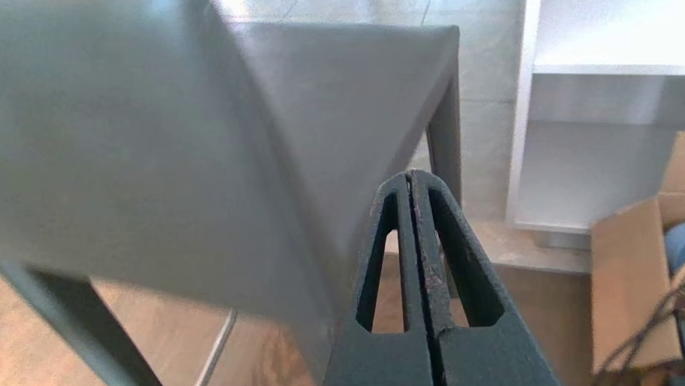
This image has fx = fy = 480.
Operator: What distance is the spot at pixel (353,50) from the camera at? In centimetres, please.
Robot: ~56.0 centimetres
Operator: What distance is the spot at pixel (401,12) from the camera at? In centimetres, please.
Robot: ~191.9 centimetres
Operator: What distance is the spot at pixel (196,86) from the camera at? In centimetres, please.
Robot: ~21.3 centimetres
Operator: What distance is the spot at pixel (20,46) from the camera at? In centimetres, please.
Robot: ~23.1 centimetres
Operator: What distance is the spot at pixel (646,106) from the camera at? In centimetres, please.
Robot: ~102.5 centimetres
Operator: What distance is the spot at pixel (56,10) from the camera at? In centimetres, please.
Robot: ~20.9 centimetres
